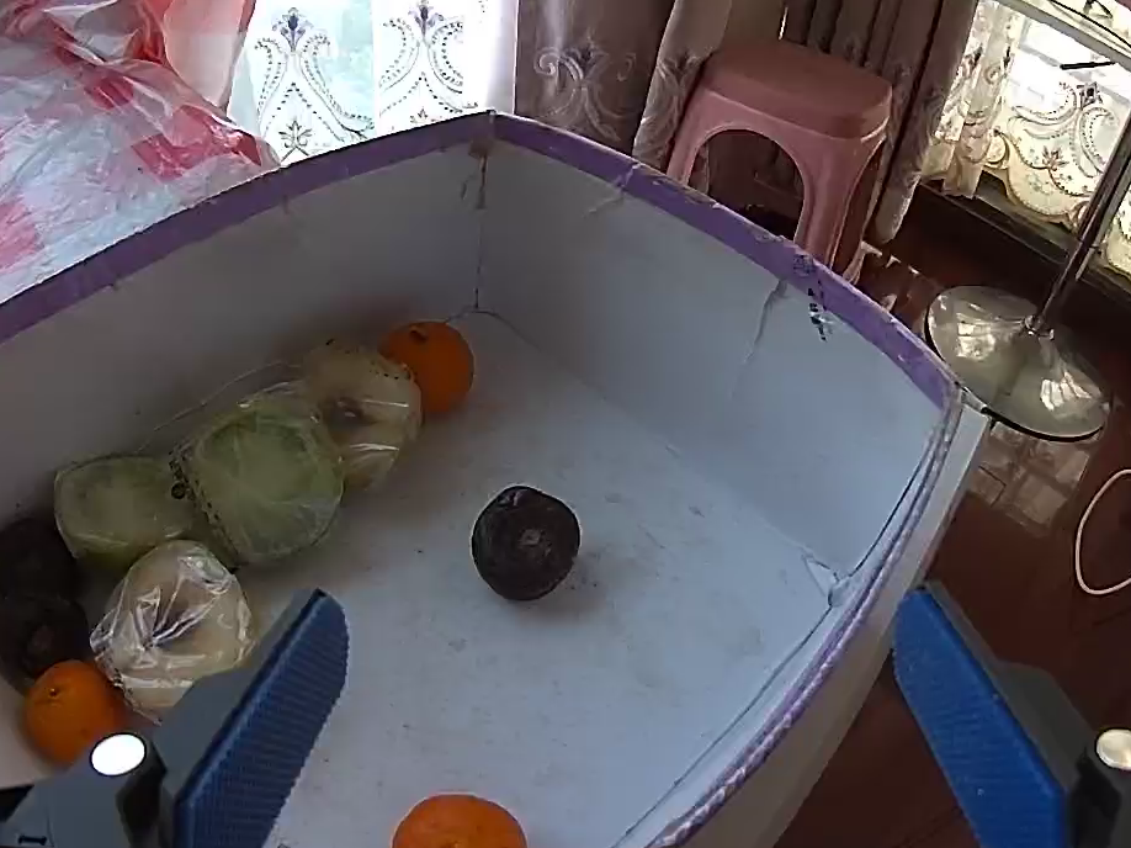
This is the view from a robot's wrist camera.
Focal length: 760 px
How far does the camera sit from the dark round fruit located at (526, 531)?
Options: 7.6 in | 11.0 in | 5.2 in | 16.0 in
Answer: 11.0 in
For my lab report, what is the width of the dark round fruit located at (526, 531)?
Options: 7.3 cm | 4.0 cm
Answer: 4.0 cm
